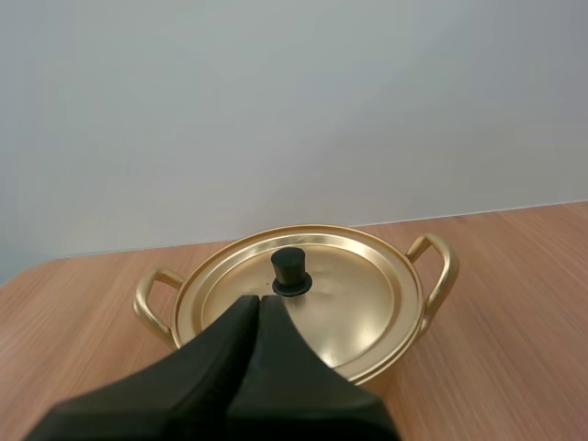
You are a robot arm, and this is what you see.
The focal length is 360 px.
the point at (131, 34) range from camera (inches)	12.8
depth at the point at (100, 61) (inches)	13.2
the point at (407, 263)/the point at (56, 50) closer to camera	point at (407, 263)
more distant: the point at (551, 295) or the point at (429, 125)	point at (429, 125)
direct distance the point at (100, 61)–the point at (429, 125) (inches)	13.3
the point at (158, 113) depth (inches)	14.3
